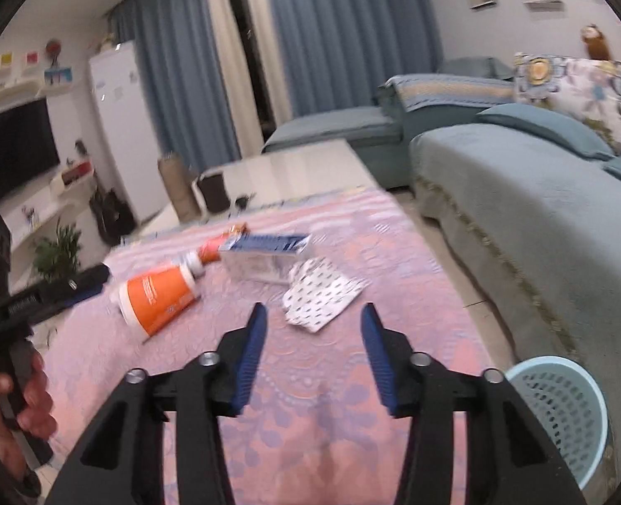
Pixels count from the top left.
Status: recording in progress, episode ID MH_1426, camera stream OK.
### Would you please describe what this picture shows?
A robot gripper's two fingers reach over a table with a few items lying on it, in a living room with a sofa, curtains and a wall-mounted screen.

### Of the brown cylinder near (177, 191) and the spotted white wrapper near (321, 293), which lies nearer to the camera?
The spotted white wrapper

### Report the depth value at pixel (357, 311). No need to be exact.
~26 cm

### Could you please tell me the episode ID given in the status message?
MH_1426

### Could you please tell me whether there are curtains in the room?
Yes, there are curtains hanging at the back of the room.

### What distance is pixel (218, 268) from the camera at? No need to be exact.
~40 cm

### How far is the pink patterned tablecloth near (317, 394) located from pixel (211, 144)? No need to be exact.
~242 cm

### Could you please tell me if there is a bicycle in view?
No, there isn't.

